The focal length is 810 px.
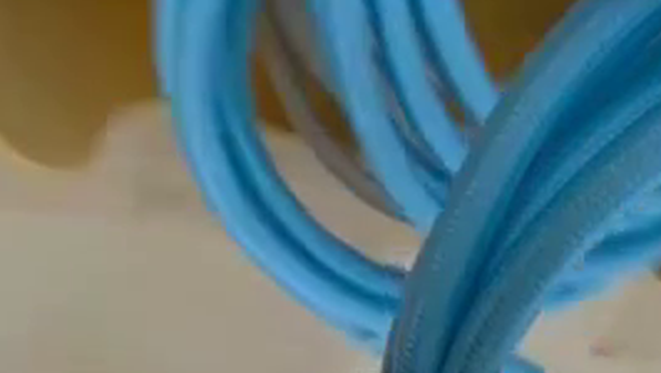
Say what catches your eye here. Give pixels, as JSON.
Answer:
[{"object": "coiled light-blue USB cable", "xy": [595, 138]}, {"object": "basket", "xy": [11, 38]}]

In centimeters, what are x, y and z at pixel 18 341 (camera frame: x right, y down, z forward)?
(-11.8, 5.9, 30.2)

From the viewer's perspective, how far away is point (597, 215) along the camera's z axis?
8.8cm

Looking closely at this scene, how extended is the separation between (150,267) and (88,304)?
0.099 feet

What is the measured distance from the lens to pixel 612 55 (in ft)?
0.29

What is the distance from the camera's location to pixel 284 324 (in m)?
0.32

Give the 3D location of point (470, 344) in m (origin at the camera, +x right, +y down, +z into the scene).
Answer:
(0.016, 0.018, 0.092)

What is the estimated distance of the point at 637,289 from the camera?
328 millimetres

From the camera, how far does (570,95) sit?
0.292 ft

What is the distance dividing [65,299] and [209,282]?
5.2 centimetres

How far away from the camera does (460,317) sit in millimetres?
93

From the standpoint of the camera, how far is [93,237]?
0.892 ft

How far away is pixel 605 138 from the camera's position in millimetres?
89

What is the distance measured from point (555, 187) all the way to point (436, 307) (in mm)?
19
